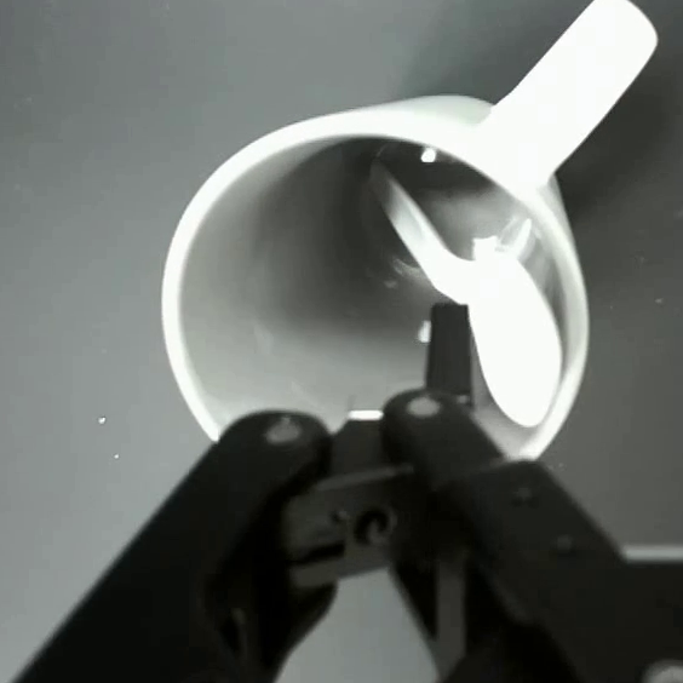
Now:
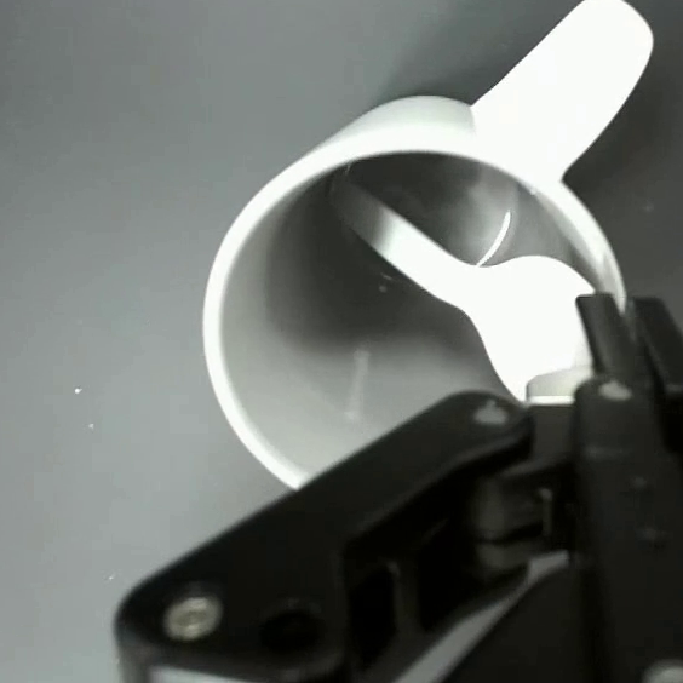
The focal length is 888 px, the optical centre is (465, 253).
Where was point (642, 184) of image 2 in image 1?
[671, 189]
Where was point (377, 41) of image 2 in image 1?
[397, 51]
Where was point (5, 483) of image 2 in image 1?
[29, 514]
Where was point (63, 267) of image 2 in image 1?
[84, 290]
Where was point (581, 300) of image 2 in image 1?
moved
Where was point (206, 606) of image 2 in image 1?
on the gripper
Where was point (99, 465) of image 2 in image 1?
[124, 493]
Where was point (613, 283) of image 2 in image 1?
moved
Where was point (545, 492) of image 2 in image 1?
on the gripper
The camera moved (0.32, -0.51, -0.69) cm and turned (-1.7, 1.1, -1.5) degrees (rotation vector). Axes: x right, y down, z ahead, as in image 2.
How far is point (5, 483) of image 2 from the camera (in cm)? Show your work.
Same point in image 1: (29, 514)
Lens distortion: small
Without the rotation = (29, 514) rotated by (1.7, -1.1, 1.5) degrees = (5, 476)
Parallax in y = 476 - 483 = -7 px, too small to triangulate
Depth ~ 36.0 cm
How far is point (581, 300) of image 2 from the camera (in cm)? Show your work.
Same point in image 1: it moved, so can't triangulate
Depth ~ 16.6 cm
